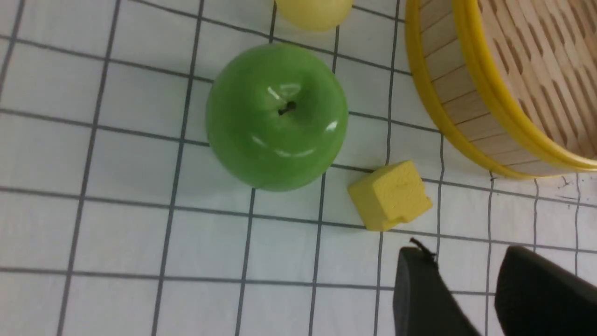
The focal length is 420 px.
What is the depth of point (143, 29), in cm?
26.2
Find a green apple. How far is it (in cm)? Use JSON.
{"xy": [276, 115], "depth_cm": 21.4}
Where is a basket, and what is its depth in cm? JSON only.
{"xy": [502, 52], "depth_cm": 33.0}
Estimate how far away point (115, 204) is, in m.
0.246
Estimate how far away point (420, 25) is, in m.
0.318
